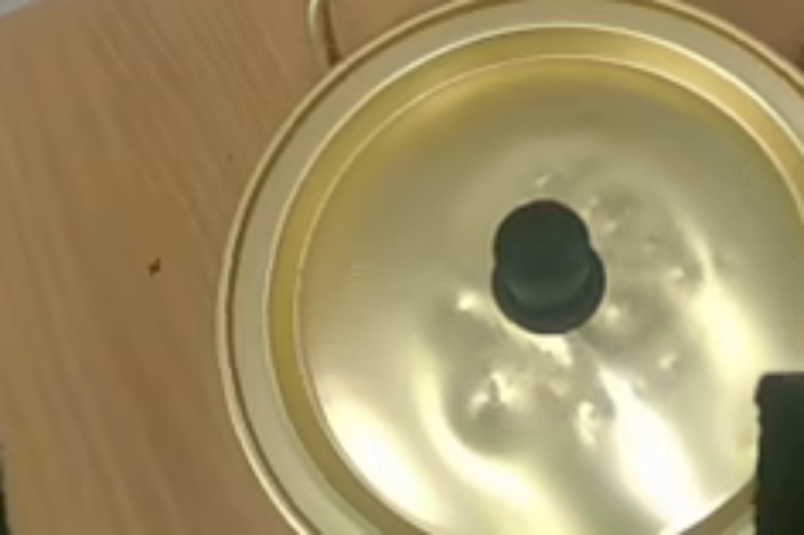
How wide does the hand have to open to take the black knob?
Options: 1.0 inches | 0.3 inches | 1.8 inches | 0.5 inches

1.0 inches

